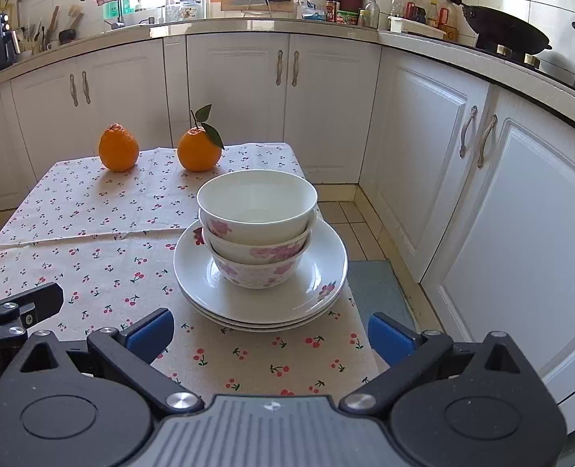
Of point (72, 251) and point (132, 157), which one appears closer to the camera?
point (72, 251)

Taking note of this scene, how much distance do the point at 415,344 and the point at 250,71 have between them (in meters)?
1.17

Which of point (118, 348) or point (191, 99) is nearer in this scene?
point (118, 348)

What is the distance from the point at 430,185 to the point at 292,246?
76.3 cm

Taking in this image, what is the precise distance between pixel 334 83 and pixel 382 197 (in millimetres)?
508

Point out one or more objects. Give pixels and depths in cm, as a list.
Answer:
- table (91,225): 39.9 cm
- white cabinet doors (416,160): 92.6 cm

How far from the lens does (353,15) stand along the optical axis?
1170mm

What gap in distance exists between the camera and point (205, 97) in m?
1.07

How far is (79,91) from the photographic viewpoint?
3.010 feet

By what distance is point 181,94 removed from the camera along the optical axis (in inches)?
41.19

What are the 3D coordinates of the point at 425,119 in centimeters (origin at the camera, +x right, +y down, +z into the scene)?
(43.9, -36.2, 84.1)

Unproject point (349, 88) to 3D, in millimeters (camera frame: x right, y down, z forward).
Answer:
(260, -598, 1129)

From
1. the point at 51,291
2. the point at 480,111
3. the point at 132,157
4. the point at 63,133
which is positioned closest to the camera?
the point at 51,291

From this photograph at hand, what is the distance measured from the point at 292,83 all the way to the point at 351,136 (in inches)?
14.16

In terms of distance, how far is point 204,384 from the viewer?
240mm

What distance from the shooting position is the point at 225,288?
31.1cm

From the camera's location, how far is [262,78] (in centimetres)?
106.4

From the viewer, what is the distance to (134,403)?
5.0 centimetres
